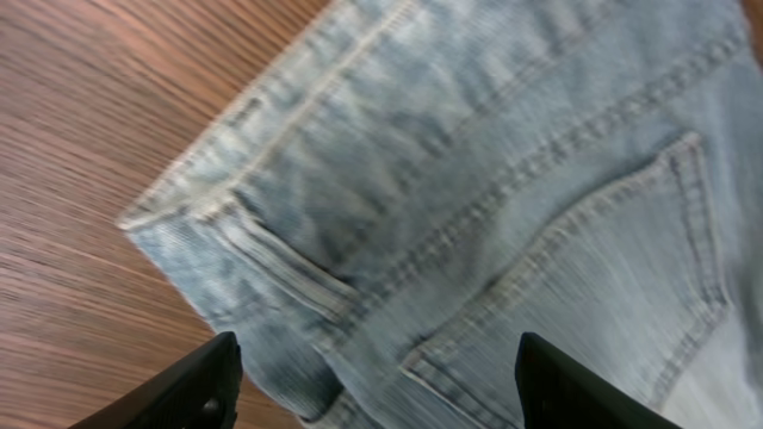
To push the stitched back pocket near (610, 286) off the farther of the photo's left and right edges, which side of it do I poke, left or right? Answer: right
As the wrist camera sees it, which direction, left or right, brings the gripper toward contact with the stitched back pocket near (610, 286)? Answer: right
